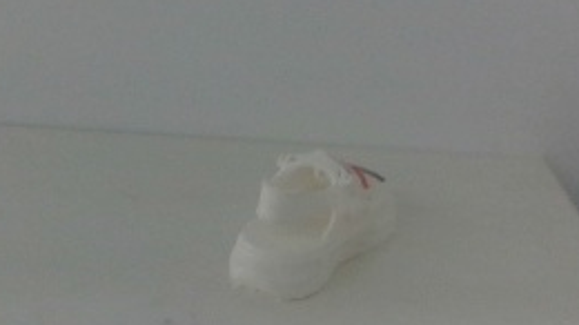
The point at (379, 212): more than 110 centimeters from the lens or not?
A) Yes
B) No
B
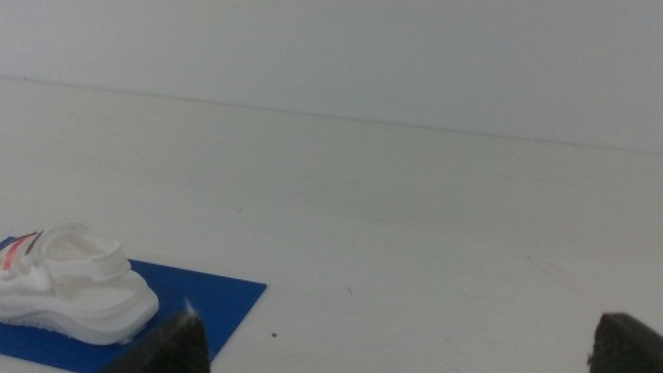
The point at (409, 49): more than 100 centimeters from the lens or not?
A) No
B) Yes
A
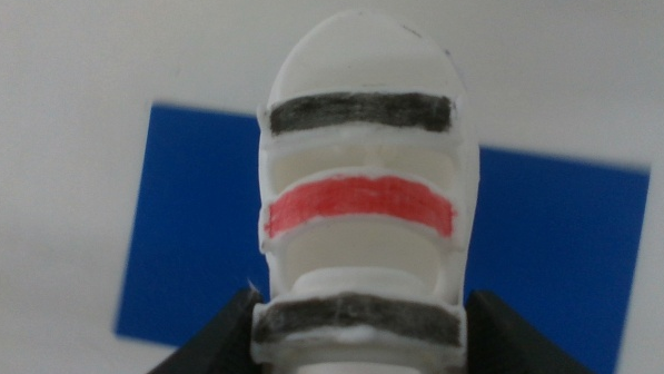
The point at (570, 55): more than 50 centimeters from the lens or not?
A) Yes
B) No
B
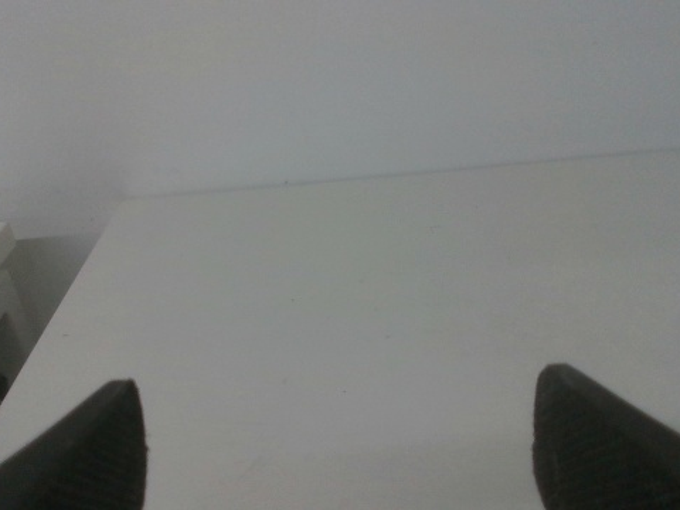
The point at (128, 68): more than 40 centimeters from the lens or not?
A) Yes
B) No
A
